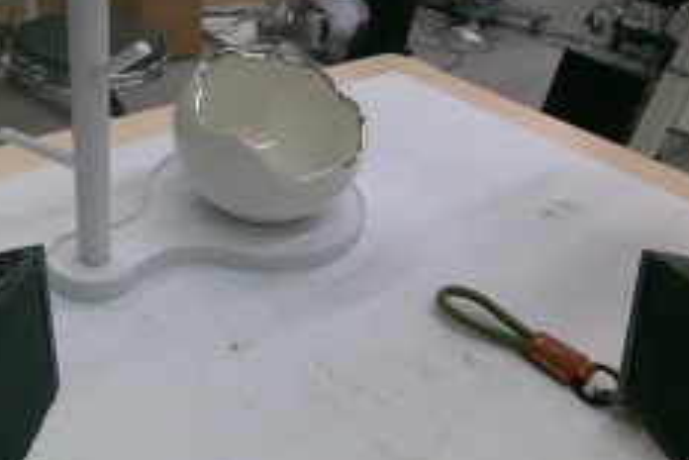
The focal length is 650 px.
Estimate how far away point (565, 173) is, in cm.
64.2
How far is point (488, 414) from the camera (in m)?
0.363
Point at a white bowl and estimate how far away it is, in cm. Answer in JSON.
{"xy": [265, 120], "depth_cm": 49.4}
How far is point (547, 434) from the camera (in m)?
0.355
